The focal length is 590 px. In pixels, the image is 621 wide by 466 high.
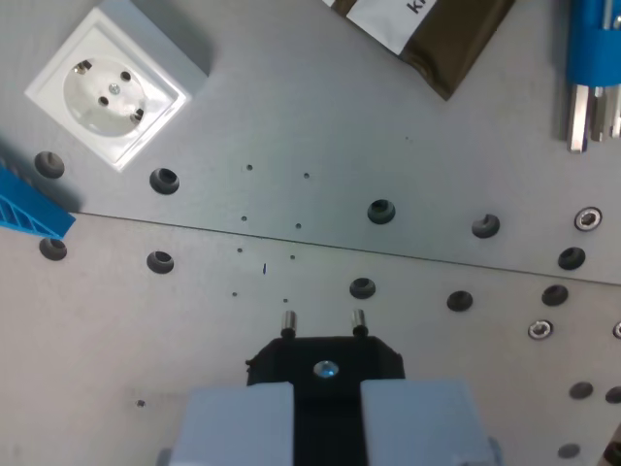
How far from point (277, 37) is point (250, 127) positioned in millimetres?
54

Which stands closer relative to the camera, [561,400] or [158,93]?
[158,93]

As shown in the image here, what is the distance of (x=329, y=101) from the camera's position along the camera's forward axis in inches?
13.67

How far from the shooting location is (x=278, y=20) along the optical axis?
1.068 ft

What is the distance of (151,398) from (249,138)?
224mm

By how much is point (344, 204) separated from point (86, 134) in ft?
0.522

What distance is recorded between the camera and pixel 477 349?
438mm

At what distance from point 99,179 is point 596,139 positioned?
0.301 metres

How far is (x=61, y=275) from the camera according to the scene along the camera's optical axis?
1.313 ft

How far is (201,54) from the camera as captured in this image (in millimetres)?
333

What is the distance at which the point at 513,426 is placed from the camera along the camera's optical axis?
0.477 meters

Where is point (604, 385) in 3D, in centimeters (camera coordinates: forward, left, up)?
(45.9, -22.5, -10.9)

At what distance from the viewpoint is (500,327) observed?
0.430 metres

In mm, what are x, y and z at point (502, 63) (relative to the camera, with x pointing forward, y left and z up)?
(340, -109, 104)

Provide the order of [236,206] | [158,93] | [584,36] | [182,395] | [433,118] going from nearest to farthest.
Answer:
[158,93] < [584,36] < [433,118] < [236,206] < [182,395]

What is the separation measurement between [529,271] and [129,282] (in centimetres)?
27.4

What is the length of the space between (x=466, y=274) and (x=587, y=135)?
0.382ft

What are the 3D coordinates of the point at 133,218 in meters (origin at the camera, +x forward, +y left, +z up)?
(0.381, 0.115, 0.017)

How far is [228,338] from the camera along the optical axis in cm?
42.8

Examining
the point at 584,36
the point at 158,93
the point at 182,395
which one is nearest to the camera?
the point at 158,93

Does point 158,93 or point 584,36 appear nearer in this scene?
point 158,93

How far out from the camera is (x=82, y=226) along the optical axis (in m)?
0.383

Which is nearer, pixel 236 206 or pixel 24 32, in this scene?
pixel 24 32
